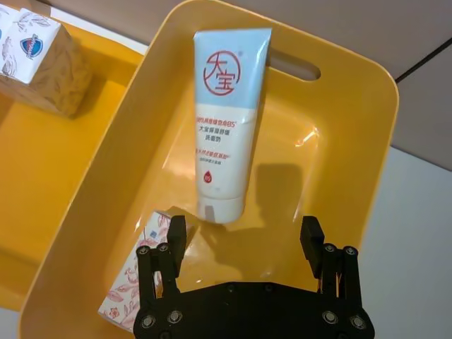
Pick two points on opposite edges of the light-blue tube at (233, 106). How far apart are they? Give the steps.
Physical span: about 17.5 cm
Endpoints: (232, 29), (236, 219)
Apparent span = sqrt((236 - 232)^2 + (219 - 29)^2) = 190 px
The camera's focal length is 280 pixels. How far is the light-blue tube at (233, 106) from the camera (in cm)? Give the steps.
Distance = focal length * physical span / apparent span = 280 * 17.5 / 190 = 25.8 cm
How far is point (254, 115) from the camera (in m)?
0.251
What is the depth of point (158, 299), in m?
0.116
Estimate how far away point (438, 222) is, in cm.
33.5
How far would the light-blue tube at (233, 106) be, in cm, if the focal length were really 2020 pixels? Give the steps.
Distance = focal length * physical span / apparent span = 2020 * 17.5 / 190 = 186.1 cm
